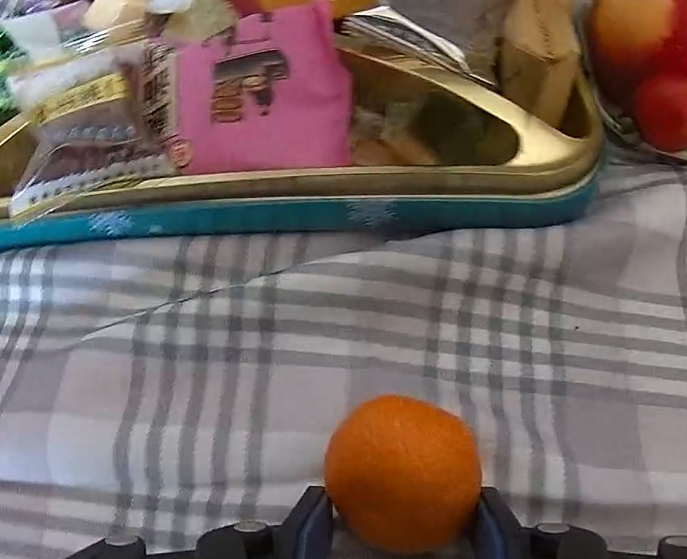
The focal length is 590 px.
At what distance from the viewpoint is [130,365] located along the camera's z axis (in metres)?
0.19

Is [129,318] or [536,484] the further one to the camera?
[129,318]

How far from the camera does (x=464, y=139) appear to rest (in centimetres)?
20.4

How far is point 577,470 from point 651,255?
9.2 cm

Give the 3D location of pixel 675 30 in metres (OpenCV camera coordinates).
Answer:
(0.133, -0.110, 0.202)

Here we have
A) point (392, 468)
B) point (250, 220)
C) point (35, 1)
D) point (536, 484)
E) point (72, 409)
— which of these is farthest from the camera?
point (35, 1)

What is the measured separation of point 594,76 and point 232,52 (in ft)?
0.51

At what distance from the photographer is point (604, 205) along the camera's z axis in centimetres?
21.0

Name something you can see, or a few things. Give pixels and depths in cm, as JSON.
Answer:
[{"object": "small tangerine", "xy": [402, 474], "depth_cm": 13.2}, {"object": "checked cloth", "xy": [674, 363], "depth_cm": 18.2}, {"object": "red apple", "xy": [670, 36], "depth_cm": 20.4}]

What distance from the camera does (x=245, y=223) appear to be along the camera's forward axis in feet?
0.69

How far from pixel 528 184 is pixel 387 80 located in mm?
65

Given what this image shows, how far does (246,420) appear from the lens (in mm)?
178

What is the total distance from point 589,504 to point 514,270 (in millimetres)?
83

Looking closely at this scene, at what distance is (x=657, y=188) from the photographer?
0.21 meters

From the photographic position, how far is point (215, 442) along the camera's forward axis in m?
0.17

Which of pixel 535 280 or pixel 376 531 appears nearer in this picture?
pixel 376 531

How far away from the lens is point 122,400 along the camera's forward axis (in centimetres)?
18.2

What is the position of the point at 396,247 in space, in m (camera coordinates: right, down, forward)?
(0.018, -0.011, 0.201)
